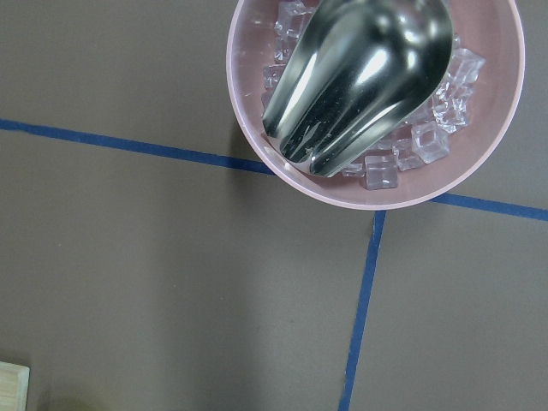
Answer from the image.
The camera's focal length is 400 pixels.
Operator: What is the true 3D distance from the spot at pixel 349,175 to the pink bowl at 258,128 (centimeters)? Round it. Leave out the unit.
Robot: 8
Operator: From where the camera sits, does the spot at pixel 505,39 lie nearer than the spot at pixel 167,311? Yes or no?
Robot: yes
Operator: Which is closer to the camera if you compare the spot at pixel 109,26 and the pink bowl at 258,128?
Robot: pink bowl at 258,128
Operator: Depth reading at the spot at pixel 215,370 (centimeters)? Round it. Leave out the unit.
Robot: 38
